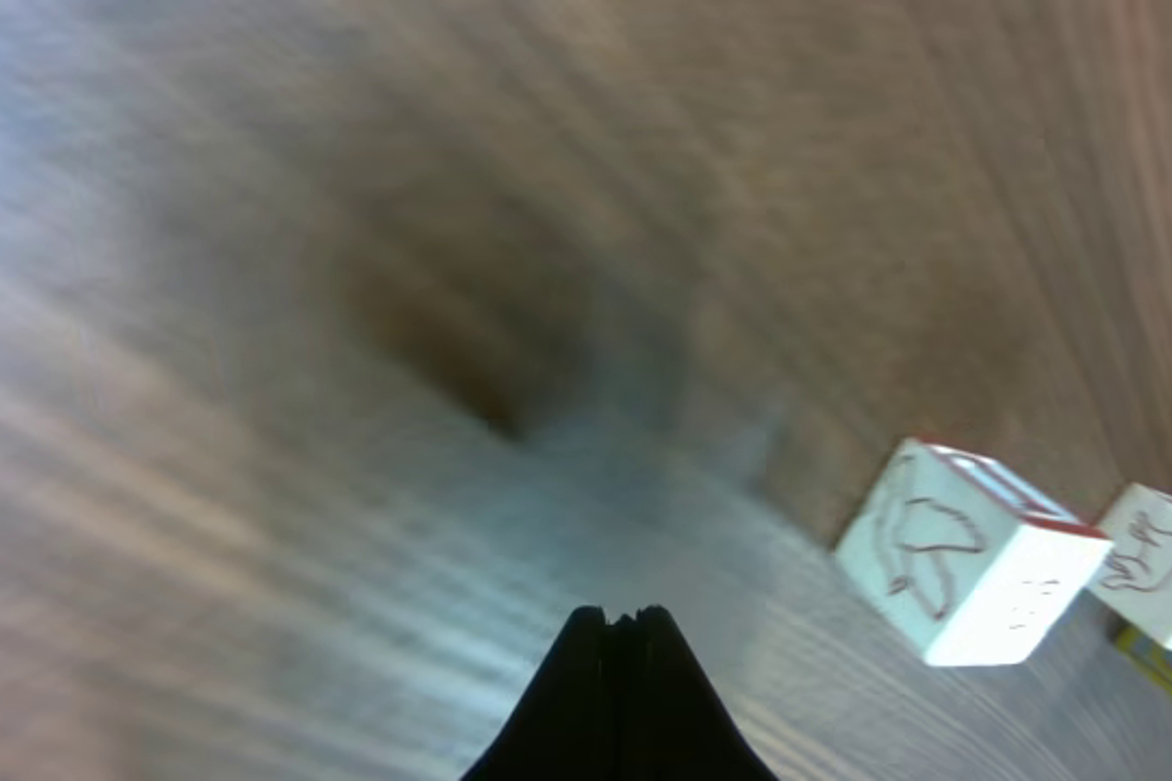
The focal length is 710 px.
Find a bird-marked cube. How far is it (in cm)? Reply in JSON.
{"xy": [966, 554], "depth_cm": 12.0}
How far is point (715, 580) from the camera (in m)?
0.14
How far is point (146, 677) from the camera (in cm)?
9.9
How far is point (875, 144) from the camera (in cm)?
10.3
